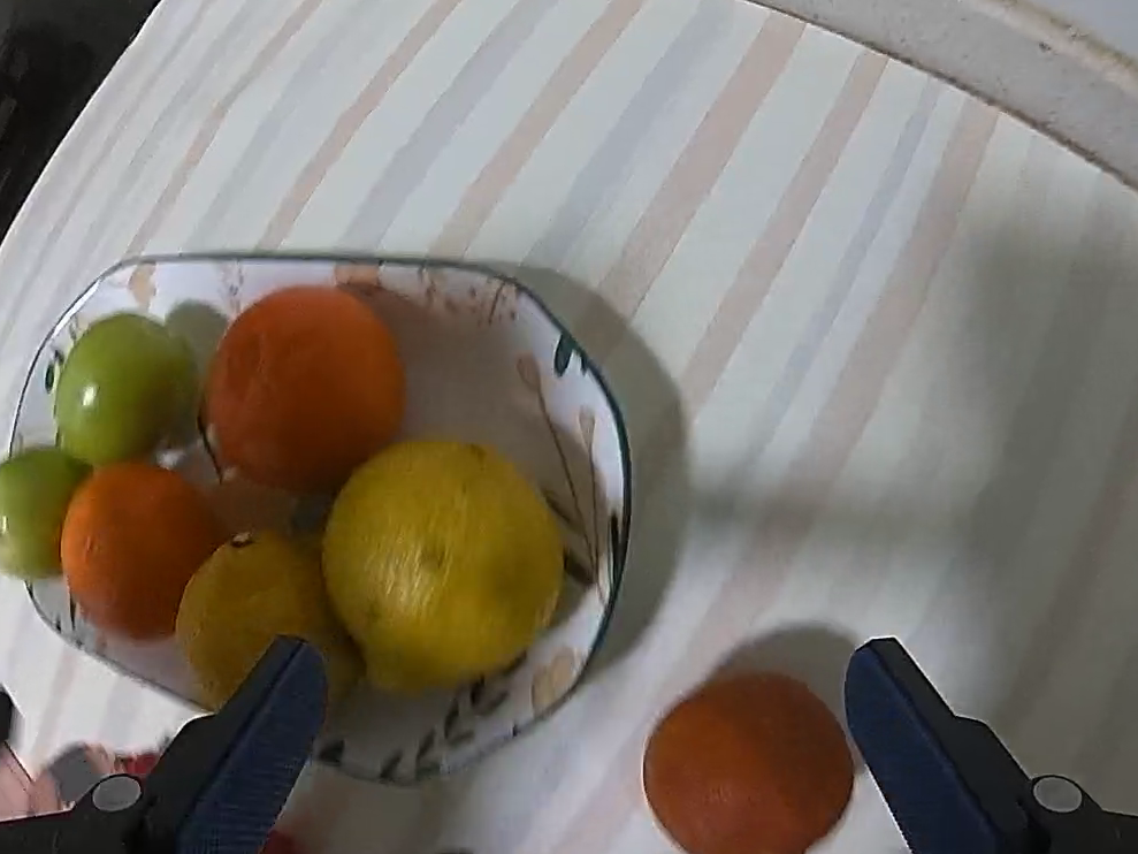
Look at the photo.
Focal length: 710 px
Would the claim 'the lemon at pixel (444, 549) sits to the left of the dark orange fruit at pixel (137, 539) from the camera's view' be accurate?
no

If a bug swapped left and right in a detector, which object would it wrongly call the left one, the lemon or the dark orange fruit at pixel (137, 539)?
the lemon

